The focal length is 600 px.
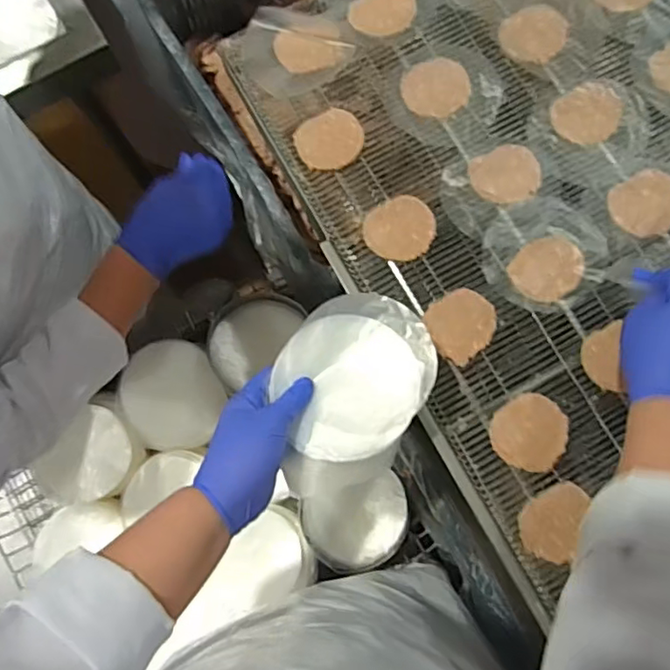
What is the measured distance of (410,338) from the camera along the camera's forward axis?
1.668 ft

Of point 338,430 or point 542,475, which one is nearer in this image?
point 338,430

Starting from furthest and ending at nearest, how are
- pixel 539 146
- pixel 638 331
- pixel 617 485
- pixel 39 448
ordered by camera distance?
pixel 539 146 → pixel 39 448 → pixel 638 331 → pixel 617 485

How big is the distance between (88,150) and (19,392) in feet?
4.526

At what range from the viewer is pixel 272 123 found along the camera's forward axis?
0.645 meters

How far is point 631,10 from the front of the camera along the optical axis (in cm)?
65.6

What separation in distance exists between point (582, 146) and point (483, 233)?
0.478 feet

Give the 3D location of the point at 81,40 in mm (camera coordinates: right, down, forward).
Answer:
(-341, -396, 803)

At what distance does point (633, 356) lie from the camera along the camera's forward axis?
0.473 m

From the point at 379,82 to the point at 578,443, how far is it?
1.408ft

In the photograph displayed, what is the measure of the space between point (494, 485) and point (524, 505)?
3.2 centimetres

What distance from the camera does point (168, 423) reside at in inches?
32.07

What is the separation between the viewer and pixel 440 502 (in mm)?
718

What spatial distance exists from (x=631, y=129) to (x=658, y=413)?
34.3cm

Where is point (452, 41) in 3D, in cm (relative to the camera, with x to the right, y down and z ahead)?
(12.9, -32.2, 65.5)

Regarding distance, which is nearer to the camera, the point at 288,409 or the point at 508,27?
the point at 288,409

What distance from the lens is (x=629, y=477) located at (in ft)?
1.357

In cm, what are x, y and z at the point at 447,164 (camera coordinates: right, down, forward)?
(11.9, -18.1, 63.0)

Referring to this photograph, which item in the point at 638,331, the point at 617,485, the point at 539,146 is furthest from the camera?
the point at 539,146

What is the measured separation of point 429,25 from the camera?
661 mm

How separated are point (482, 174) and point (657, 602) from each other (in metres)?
0.425

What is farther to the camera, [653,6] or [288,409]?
[653,6]

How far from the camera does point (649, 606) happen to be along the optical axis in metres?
0.354
